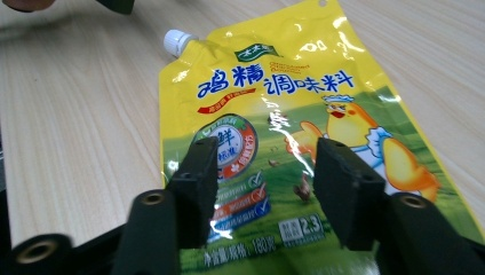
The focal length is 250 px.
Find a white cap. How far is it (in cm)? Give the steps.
Location: (177, 38)
Edge pixels: (167, 49), (185, 33)
Size in the image = √((185 − 167)² + (49 − 33)²) = 24 px
Real size ≈ 1.9 cm
Depth = focal length × real size / size in the image = 250 × 1.9 / 24 = 19.8 cm
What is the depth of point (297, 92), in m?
0.151
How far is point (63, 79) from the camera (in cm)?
20.8
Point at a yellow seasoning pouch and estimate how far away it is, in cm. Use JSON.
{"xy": [277, 85], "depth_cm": 15.6}
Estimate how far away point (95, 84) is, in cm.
20.3
